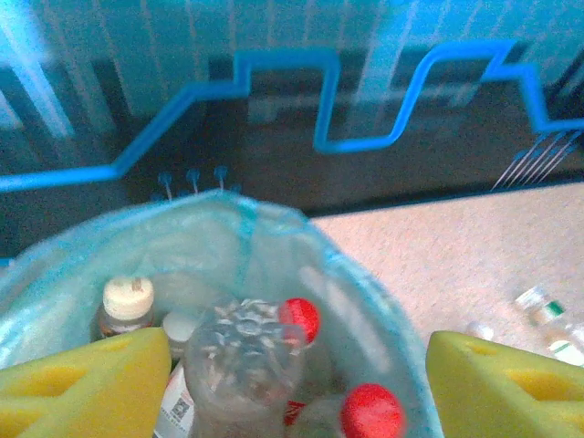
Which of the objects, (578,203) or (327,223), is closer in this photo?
(327,223)

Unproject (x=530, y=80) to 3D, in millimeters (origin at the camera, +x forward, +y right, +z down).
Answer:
(482, 327, -189)

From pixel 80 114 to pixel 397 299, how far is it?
0.476m

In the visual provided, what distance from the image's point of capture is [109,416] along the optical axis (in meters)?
0.066

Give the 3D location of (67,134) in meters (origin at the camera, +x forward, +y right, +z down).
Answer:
(0.385, -0.246, -0.092)

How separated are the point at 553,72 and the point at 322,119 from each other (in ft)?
1.070

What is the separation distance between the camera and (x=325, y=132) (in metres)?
0.474

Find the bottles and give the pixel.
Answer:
[246, 350]

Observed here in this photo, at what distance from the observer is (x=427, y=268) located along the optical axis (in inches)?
22.51

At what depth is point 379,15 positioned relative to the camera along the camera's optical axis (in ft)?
1.182

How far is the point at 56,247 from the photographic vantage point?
0.203 meters

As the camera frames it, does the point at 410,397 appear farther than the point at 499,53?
No

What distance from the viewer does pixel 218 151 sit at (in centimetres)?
45.7

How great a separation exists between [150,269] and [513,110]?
0.546 m

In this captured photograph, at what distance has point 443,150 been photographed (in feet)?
1.841

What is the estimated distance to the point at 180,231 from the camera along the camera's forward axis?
0.230 meters

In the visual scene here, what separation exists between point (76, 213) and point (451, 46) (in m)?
0.526
